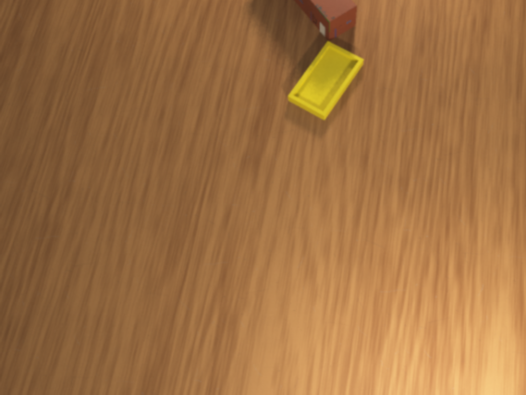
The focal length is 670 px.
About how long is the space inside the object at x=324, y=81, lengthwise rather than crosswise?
0.10 m

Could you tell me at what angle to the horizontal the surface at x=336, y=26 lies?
90°

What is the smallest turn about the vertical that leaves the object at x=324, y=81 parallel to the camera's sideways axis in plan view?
56°

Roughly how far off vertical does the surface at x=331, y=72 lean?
90°

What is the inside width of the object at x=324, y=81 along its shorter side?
0.05 m

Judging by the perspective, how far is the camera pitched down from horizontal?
69°

